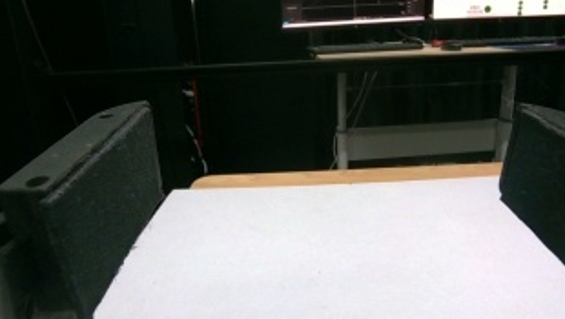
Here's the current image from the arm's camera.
<question>Estimate the distance between the camera and the desk @ (352, 268). Use inches. Roughly is fine.</question>
<answer>12 in or so.</answer>
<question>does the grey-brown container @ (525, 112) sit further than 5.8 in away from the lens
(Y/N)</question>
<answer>I can't see the grey-brown container here.</answer>
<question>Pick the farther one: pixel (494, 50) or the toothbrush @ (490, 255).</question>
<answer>This image doesn't seem to have a toothbrush in it.</answer>
<question>distance camera pixel (472, 288)
Use inches. Roughly is fine.</question>
<answer>I'd estimate 11 in.</answer>
